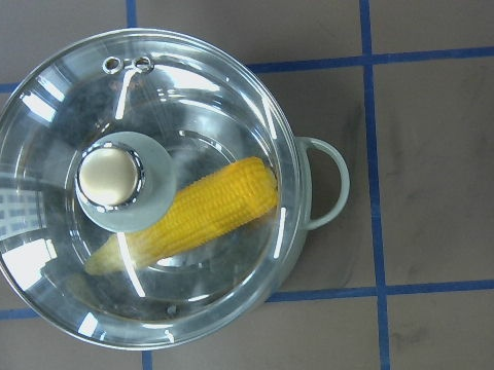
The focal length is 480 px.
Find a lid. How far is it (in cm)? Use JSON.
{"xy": [134, 113], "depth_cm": 41.7}
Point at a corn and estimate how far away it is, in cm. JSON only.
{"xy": [235, 195], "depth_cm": 39.4}
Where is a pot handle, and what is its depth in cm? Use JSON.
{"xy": [306, 143], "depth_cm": 36.9}
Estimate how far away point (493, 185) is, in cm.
48.1
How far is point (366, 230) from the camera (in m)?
0.484
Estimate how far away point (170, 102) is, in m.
0.418
